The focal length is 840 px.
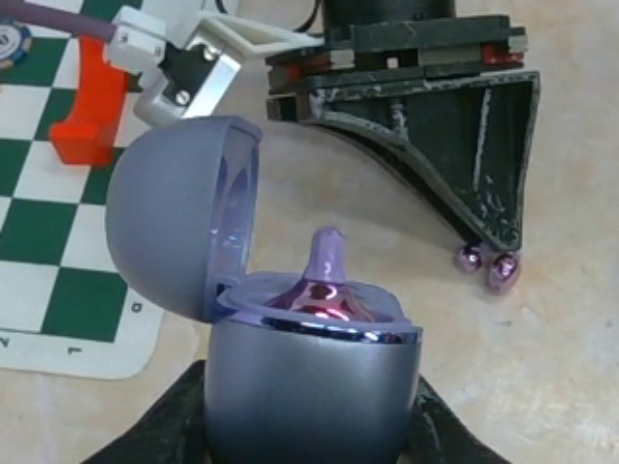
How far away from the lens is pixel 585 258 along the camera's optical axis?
1.302 ft

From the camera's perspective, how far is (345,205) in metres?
0.422

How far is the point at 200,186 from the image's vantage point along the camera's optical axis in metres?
0.099

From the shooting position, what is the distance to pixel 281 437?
97 millimetres

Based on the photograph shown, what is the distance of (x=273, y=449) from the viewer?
0.321 feet

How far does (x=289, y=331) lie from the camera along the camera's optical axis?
3.79 inches

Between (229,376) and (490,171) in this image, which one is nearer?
(229,376)

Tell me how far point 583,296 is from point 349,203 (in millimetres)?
121

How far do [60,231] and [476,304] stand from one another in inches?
8.27

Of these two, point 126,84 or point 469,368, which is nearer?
point 469,368

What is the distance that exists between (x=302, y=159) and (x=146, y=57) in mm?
145

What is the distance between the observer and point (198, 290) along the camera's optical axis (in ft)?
0.334

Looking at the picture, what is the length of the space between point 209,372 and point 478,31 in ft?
0.864

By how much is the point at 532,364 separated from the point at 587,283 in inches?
1.95

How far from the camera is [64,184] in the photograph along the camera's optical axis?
1.440 ft

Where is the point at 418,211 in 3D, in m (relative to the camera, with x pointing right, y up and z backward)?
(0.054, 0.009, -0.416)

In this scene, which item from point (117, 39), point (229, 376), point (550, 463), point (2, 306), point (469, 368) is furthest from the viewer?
point (2, 306)

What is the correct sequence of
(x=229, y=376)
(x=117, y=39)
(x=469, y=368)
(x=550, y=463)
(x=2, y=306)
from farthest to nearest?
(x=2, y=306), (x=469, y=368), (x=550, y=463), (x=117, y=39), (x=229, y=376)

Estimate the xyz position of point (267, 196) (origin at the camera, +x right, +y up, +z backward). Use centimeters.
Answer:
(-2.1, 1.8, -42.7)

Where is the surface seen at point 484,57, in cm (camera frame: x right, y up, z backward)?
(7.1, 7.1, -34.7)

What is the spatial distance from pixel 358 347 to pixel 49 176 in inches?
14.83

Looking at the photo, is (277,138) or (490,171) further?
(277,138)

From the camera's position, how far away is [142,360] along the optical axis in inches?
15.15
